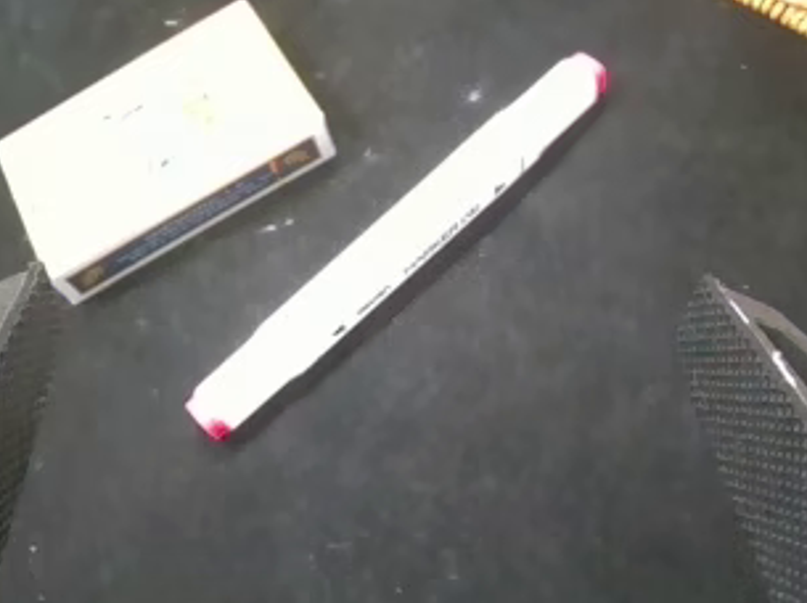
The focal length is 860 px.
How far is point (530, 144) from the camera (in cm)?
23.8
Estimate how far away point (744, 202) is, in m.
0.226
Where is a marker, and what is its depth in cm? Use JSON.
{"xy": [390, 244], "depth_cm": 23.5}
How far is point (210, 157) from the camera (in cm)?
25.7
